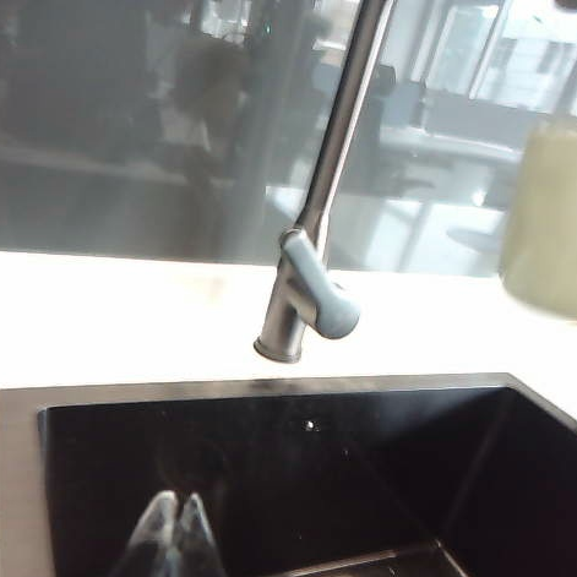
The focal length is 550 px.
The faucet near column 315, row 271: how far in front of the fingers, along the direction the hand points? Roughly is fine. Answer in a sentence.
Looking down the gripper's axis, the fingertips are behind the faucet near column 315, row 271 by 12 inches.
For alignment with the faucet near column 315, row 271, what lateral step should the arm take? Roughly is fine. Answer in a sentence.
Relative to the jaws, the side-to-side position of the faucet near column 315, row 271 is 3 inches to the right.
